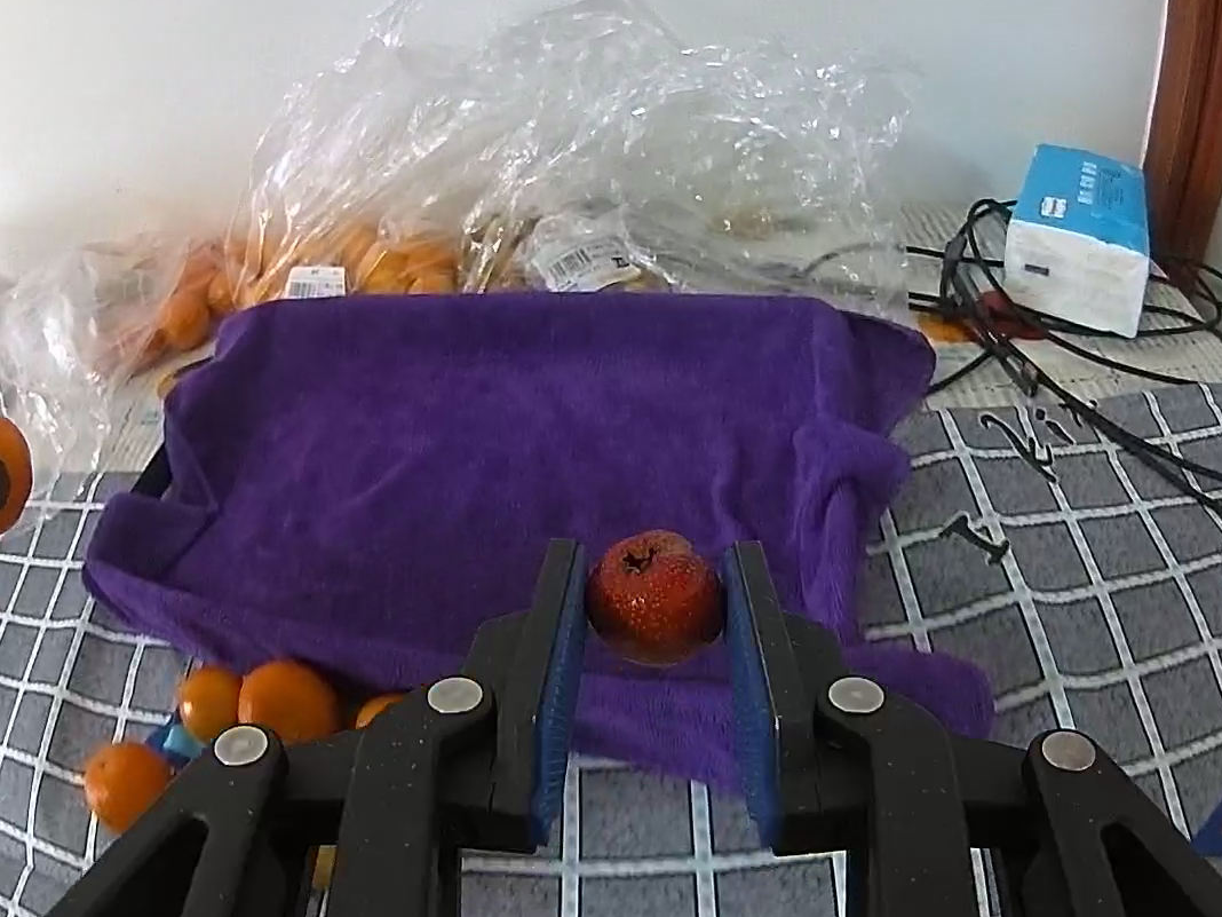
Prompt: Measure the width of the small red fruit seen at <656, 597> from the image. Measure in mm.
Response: 21 mm

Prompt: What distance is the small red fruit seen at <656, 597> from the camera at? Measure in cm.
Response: 10.8 cm

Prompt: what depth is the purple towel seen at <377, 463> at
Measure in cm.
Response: 32.3 cm

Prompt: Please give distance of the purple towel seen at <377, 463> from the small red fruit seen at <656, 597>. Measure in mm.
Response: 254 mm

